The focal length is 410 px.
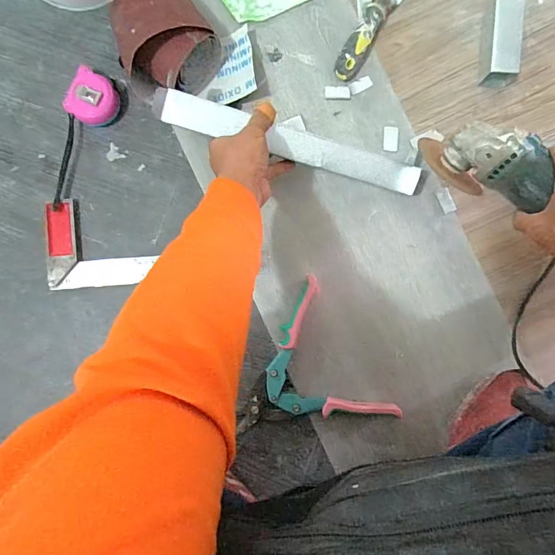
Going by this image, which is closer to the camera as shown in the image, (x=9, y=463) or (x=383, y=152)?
(x=9, y=463)

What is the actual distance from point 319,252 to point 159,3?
36.5 centimetres

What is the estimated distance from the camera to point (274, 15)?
0.571 meters

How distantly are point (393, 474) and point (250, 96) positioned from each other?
51.0cm

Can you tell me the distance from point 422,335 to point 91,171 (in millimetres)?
509

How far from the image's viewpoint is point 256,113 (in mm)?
473

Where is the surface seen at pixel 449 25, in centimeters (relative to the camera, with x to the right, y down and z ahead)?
(23.9, -35.1, 57.1)

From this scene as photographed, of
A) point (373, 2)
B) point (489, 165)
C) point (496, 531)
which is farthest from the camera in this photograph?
point (373, 2)

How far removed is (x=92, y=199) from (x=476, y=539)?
56.7 centimetres

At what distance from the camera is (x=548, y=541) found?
141 millimetres

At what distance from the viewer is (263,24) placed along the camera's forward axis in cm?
57.2

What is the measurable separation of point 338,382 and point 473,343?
192 millimetres

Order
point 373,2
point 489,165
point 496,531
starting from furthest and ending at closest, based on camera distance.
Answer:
point 373,2 → point 489,165 → point 496,531

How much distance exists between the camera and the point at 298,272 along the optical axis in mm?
570

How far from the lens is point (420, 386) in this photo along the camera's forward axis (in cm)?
55.8

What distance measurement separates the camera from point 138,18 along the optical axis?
48.8cm

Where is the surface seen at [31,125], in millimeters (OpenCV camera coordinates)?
(-339, -209, 564)

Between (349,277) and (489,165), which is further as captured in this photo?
(349,277)

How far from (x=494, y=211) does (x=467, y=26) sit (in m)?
0.263

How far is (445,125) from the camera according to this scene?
1.858 feet

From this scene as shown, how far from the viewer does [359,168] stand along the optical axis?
52.2 centimetres

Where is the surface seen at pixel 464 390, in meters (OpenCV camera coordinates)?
(0.251, 0.152, 0.551)

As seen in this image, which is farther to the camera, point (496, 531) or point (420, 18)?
point (420, 18)
